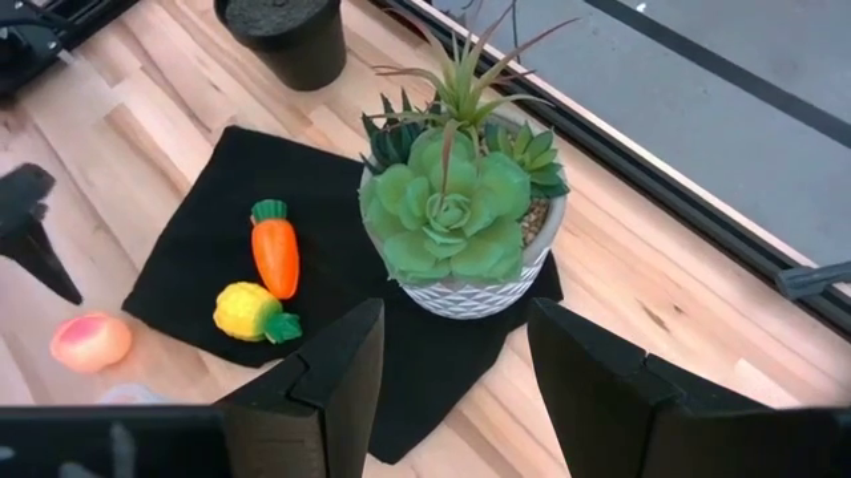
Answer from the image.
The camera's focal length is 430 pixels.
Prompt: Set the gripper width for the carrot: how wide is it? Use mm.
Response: 41

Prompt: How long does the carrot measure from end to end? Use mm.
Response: 92

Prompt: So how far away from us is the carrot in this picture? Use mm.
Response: 383

